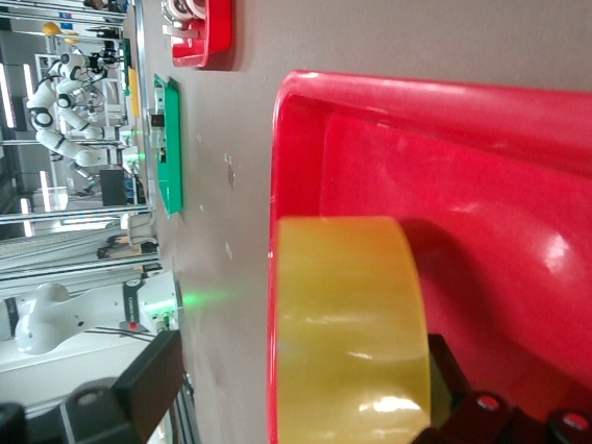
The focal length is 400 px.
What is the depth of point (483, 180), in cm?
15.3
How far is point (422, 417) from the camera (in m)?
0.126
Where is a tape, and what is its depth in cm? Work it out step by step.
Location: (349, 340)
Edges: (273, 330), (426, 330)
Span in pixels = 426 - 273 = 153 px
True span ≈ 4.9 cm
Depth = focal length · true span / span in pixels = 400 · 4.9 / 153 = 12.8 cm
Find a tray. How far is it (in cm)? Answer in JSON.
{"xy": [495, 215], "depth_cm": 14.9}
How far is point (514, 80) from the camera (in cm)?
13.9
